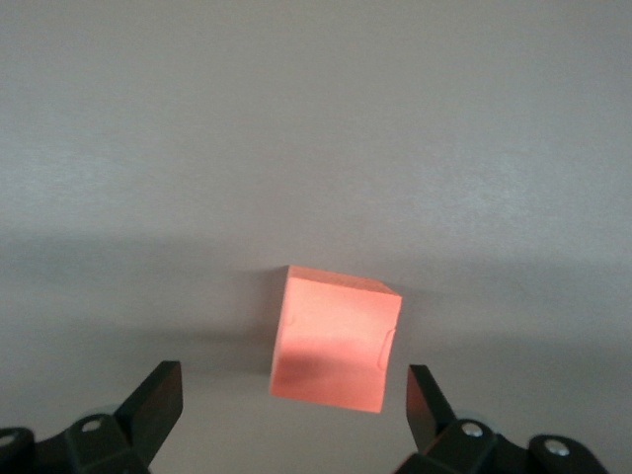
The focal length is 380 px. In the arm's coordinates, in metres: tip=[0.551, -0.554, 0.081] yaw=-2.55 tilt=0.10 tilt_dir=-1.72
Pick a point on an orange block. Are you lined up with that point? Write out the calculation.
Orange block: at (339, 318)
Going straight down, the gripper lands at: (295, 366)
Offset right in the picture ≈ 0.023 m
Offset up in the picture ≈ 0.023 m
Picture right, in the arm's axes = (cos(yaw), sin(yaw)) = (cos(-2.55), sin(-2.55)) = (-0.830, -0.558)
Picture up, in the arm's axes = (-sin(yaw), cos(yaw)) = (0.558, -0.830)
Move = offset right × picture right + offset up × picture up = 0.023 × (-0.830, -0.558) + 0.023 × (0.558, -0.830) = (-0.006, -0.032) m
Target = tip + move = (0.551, -0.554) + (-0.006, -0.032) = (0.545, -0.586) m
Length of the move = √((-0.006)² + (-0.032)²) = 0.033 m
Lined up (within 0.02 m)? 0.033 ≥ 0.02, so no
